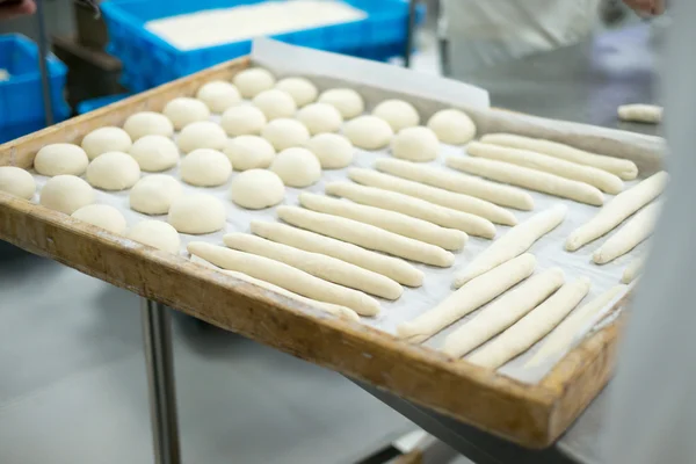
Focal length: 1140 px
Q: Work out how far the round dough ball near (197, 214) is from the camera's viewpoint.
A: 1.65 m
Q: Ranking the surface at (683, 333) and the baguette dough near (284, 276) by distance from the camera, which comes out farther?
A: the baguette dough near (284, 276)
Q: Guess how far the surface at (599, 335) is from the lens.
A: 1.28 m
